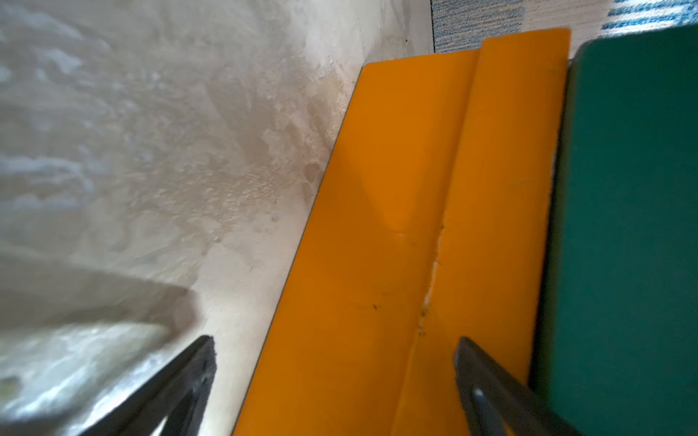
The spot at column 471, row 230 is at a depth of 11.3 cm.
Seen from the camera, the spot at column 442, row 16 lies at a depth of 34.0 cm.
The spot at column 442, row 16 lies at a distance from the spot at column 529, row 304 of about 38.5 cm.
The distance of the spot at column 97, row 177 from the spot at column 292, row 25 is about 10.2 cm.
